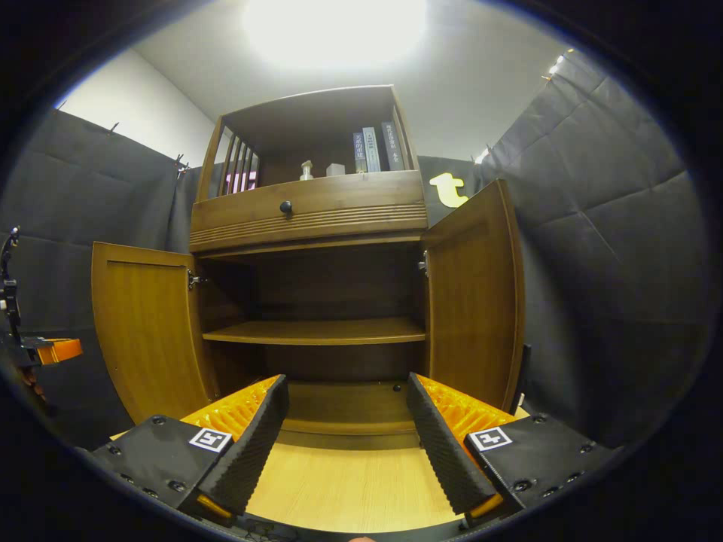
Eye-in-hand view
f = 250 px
Estimate the depth separation of the surface at (296, 269) relative to the surface at (215, 284).
27.5 cm
Give me the range from the camera to the surface at (511, 257).
18.5 cm
Now determine: the surface at (362, 208) or the surface at (497, 422), which is farther from the camera?
the surface at (362, 208)
How far are the surface at (215, 284) and the surface at (511, 257) from each other?
65.9 cm
